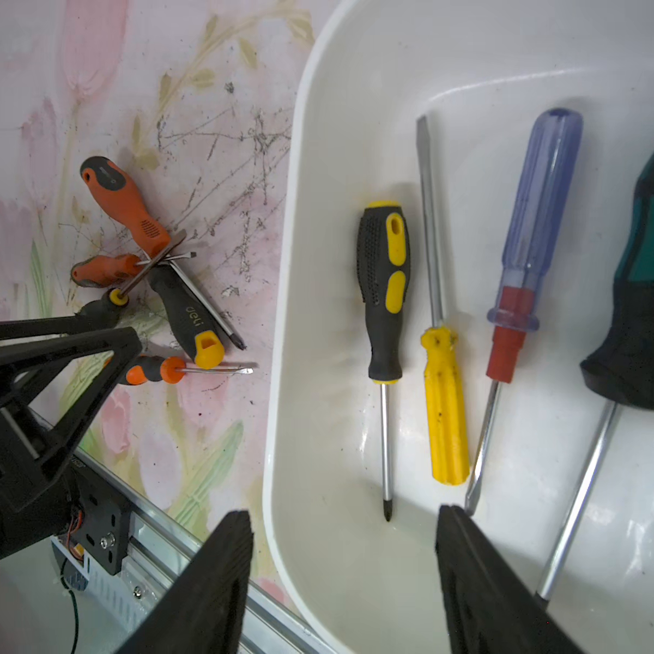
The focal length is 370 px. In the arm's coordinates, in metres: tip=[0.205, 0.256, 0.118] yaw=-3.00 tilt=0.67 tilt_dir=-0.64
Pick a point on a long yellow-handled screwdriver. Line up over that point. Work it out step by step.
Long yellow-handled screwdriver: at (445, 403)
Where the gripper would land: (436, 433)
Offset right in the picture: about 0.004 m
Offset up in the picture: about 0.014 m
Picture right, in the arm's axes = (cos(yaw), sin(yaw)) = (cos(-3.00), sin(-3.00)) = (-0.990, -0.141)
Picture up, in the arm's axes = (-sin(yaw), cos(yaw)) = (0.141, -0.990)
Move = offset right * picture right + offset up * picture up = 0.004 * (-0.990, -0.141) + 0.014 * (0.141, -0.990) = (-0.002, -0.014) m
Target = tip + move = (0.205, 0.256) + (-0.002, -0.014) = (0.203, 0.242) m
Distance to move = sqrt((-0.002)^2 + (-0.014)^2) = 0.014 m
Lined up to begin with (within 0.02 m)? 0.014 < 0.02, so yes
